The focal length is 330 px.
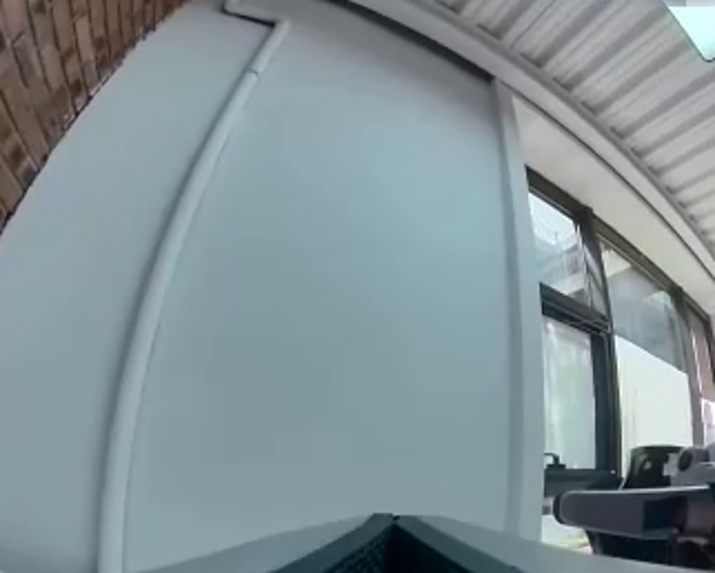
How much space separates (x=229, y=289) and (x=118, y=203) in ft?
1.03

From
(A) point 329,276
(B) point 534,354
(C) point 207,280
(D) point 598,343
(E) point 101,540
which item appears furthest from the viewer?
(D) point 598,343

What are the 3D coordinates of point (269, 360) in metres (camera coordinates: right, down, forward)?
(-0.174, 0.143, 0.642)

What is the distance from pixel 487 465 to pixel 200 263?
81.1 centimetres

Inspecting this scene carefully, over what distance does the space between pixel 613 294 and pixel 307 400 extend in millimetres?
2155

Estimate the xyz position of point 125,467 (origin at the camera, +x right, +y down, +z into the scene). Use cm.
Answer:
(-40.3, 28.8, 46.0)

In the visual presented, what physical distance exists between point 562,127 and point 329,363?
1779 millimetres

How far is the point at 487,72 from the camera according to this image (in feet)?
4.78

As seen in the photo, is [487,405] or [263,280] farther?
[487,405]

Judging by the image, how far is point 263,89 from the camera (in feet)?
3.04

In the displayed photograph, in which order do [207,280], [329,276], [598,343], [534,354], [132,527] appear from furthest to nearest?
[598,343]
[534,354]
[329,276]
[207,280]
[132,527]

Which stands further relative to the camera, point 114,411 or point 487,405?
point 487,405

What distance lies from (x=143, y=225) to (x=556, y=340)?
65.91 inches

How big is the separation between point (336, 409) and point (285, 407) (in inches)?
4.12

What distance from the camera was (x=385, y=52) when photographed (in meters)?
1.25

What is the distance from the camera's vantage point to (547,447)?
1207mm

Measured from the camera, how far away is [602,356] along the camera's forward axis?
1.52 m

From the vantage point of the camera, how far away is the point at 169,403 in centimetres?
54.4

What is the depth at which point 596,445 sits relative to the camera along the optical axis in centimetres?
133.5

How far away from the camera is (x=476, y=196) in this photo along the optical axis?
3.556 feet

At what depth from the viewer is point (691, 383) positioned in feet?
6.68

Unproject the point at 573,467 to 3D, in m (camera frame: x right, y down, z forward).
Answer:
(1.011, 0.813, 1.227)
